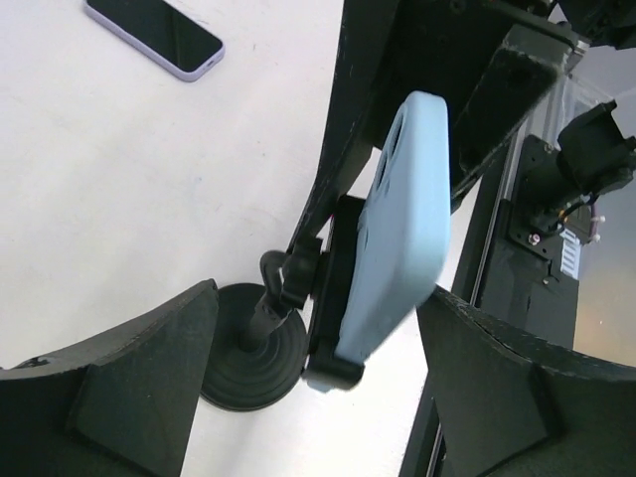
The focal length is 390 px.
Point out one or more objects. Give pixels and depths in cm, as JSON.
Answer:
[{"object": "phone", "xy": [402, 229], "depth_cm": 10.7}, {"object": "stand", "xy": [253, 358], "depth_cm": 34.4}, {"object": "table", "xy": [99, 199], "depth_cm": 36.3}]

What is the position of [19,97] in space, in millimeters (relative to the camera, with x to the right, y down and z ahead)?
(-292, -143, 375)

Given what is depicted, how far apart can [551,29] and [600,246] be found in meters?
0.54

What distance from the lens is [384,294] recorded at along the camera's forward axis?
0.12m

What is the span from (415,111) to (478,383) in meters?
0.08

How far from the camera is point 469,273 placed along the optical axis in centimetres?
46.6

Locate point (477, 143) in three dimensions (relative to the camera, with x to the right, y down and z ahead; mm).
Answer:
(60, -39, 149)

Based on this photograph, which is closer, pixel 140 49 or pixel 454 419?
pixel 454 419

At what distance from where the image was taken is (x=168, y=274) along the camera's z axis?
0.36m

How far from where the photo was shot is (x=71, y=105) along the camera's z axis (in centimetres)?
38.8

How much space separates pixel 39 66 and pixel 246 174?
23.5cm

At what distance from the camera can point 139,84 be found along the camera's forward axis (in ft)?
1.38

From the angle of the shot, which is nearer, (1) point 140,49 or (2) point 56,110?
(2) point 56,110

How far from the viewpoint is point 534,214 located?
1.694ft

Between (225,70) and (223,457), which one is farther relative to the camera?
(225,70)

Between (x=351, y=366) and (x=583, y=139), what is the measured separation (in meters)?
0.43

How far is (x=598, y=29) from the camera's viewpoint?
0.665ft

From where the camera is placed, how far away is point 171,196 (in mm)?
386
